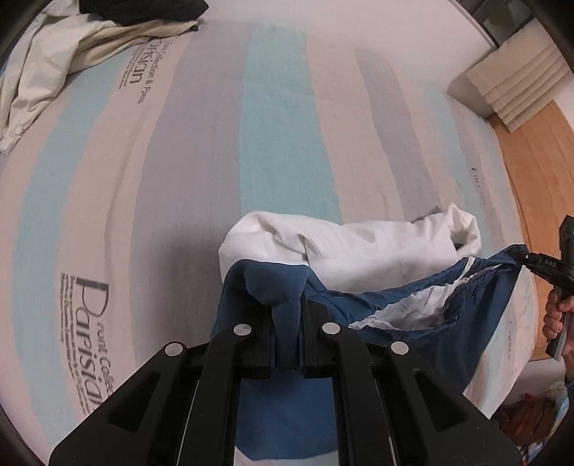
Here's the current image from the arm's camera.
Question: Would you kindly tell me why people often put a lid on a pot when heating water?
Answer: A lid traps heat and steam, so the water boils sooner.

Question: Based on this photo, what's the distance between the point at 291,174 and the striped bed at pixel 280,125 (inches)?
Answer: 3.8 in

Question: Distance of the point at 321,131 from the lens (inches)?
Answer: 13.9 in

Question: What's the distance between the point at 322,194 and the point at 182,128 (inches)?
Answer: 9.5 in

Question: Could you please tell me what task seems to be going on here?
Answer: Grippers appear to be handling a piece of fabric, perhaps to fold or spread it out on a bed.

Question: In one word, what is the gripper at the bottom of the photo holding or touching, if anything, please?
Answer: Fabric

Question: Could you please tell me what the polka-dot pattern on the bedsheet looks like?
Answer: The bedsheet actually has broad stripes with printed lettering, not polka dots.

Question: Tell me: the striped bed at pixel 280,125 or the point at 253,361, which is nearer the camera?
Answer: the point at 253,361

